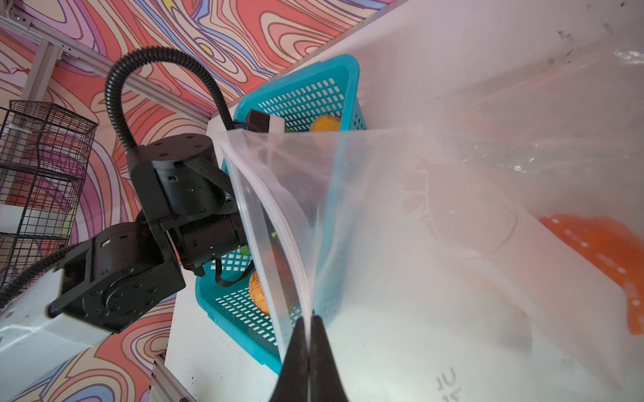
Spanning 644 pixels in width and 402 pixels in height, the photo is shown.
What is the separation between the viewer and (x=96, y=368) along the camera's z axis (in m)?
0.563

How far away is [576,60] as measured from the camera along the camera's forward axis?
22.0cm

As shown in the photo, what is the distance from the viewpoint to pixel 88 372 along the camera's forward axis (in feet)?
1.809

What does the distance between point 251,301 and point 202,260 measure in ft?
0.552

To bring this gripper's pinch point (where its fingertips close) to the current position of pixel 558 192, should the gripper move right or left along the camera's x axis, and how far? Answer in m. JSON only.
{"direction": "right", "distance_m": 0.232}

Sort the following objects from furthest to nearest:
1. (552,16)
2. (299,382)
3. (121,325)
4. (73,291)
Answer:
(552,16), (121,325), (73,291), (299,382)

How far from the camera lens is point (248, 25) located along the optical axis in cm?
47.7

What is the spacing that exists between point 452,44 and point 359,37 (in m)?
0.175

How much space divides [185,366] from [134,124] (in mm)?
639

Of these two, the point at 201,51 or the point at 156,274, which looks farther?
the point at 201,51

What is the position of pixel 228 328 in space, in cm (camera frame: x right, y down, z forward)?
(-10.7, 16.1, 30.2)

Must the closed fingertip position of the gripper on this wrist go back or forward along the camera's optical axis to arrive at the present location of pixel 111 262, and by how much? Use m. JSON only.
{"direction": "forward", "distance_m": 0.088}

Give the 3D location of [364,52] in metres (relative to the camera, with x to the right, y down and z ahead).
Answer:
(0.098, -0.246, 0.399)

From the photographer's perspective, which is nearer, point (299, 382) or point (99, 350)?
point (299, 382)

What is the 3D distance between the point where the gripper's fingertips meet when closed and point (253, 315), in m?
0.264

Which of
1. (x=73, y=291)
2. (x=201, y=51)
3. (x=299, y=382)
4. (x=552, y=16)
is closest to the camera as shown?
(x=299, y=382)

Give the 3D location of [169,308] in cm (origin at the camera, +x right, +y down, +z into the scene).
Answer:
(-42.9, 31.1, 69.3)

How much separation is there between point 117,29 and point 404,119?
0.674 metres

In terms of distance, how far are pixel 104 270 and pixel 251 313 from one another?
0.198 m

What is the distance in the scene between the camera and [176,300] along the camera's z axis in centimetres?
65.1

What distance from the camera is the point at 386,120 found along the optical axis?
33.8cm

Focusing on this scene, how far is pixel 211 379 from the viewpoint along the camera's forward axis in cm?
47.2

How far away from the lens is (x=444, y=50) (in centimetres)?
30.6

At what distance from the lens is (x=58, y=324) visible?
0.165m

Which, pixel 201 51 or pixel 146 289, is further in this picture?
pixel 201 51

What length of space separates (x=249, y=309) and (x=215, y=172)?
0.229m

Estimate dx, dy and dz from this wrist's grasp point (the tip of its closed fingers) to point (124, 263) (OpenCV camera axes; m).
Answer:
(-0.148, -0.003, 0.088)
